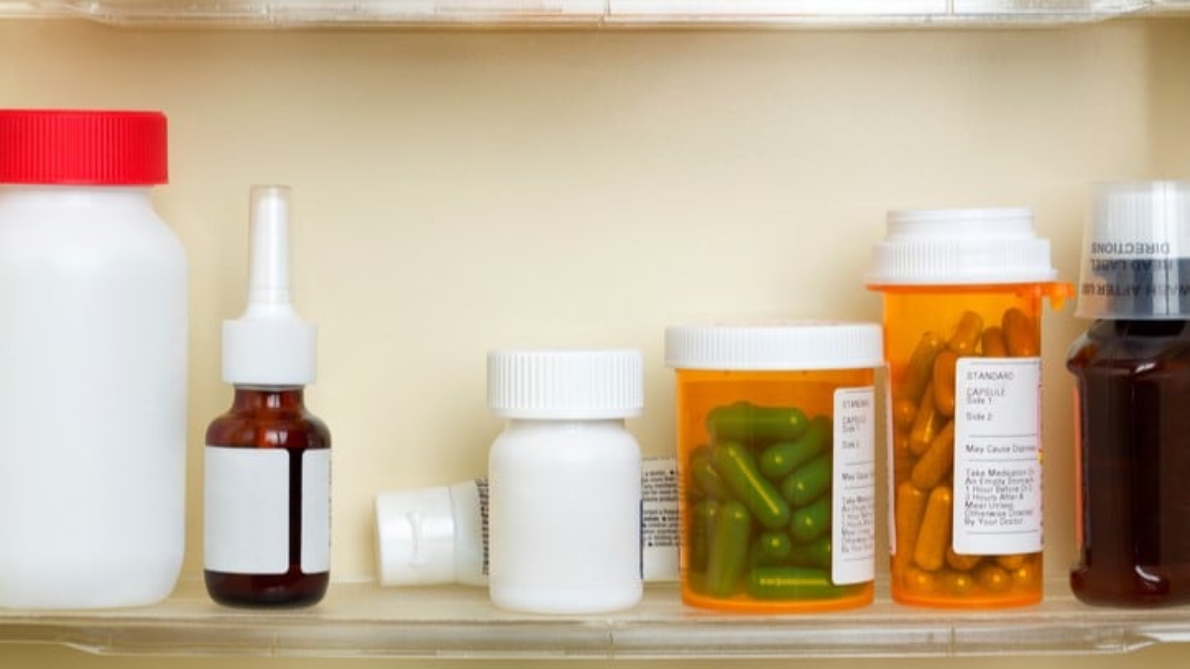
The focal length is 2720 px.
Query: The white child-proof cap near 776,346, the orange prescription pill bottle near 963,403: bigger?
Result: The orange prescription pill bottle.
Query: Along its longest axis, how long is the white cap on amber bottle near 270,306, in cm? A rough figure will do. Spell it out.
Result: Five centimetres.
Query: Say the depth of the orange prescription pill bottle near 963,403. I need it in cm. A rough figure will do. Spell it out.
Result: Sixty-seven centimetres.
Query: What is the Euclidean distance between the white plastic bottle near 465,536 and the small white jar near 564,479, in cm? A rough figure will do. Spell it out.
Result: Five centimetres.
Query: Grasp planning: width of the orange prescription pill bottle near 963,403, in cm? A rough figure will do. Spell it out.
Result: Four centimetres.
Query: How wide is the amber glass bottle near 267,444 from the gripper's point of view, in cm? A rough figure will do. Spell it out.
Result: Three centimetres.
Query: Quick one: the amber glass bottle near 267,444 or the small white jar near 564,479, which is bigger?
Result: The amber glass bottle.
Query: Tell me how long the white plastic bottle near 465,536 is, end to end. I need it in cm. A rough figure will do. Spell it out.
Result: Eight centimetres.
